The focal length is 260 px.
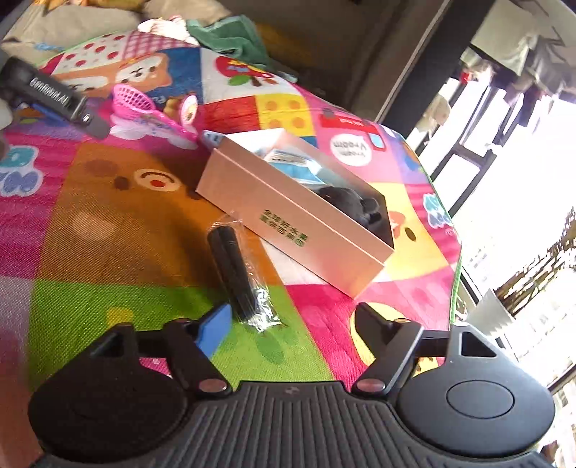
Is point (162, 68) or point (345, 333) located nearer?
point (345, 333)

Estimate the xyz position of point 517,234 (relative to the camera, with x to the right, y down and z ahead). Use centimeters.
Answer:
(192.0, -7.8, 167.7)

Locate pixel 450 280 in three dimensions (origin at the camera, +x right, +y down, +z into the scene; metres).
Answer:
(0.289, 0.067, 0.424)

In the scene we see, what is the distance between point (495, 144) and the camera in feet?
6.495

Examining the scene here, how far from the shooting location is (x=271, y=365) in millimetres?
162

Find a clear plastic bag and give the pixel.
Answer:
[239, 277]

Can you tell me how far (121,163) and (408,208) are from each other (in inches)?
19.66

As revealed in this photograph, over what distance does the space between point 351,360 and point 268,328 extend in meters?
0.075

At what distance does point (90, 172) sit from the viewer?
0.197 meters

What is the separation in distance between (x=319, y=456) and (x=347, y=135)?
52.2cm

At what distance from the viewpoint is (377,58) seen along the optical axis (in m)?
0.713

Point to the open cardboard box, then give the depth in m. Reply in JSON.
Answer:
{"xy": [288, 219], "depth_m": 0.248}

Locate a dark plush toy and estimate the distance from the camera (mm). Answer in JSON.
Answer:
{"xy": [351, 205], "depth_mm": 274}

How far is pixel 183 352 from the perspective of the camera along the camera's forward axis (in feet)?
0.230

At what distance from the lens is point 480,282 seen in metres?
1.922

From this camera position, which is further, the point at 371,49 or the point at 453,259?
the point at 371,49

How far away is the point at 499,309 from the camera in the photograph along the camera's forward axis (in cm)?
116.1

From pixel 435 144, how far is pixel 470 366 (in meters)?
3.668

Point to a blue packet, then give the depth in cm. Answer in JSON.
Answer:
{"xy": [291, 164], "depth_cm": 30.8}

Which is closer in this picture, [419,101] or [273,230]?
[273,230]

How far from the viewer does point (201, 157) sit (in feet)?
1.108

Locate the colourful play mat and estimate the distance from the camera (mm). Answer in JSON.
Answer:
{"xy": [108, 229], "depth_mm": 168}
